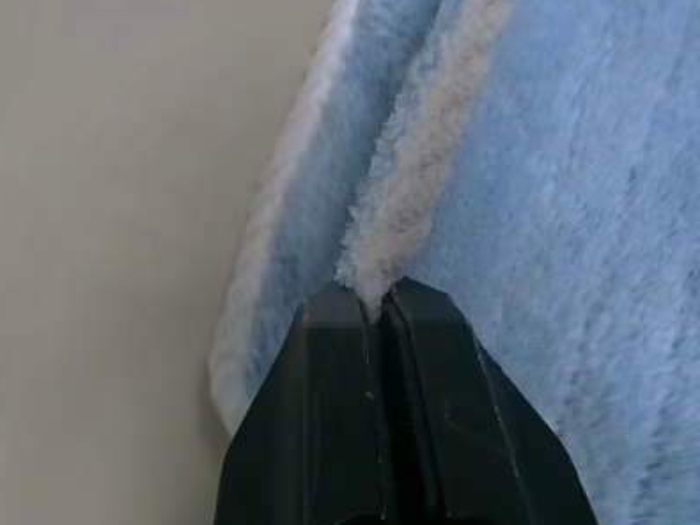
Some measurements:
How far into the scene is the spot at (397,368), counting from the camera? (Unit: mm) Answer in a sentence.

I'd say 73 mm.

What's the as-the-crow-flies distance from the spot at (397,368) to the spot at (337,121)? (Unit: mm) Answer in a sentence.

I get 39 mm.

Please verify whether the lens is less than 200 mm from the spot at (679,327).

Yes.

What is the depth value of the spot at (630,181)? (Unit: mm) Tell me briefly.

Depth: 103 mm.

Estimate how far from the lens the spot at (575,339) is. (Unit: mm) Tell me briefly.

Estimated at 98 mm.

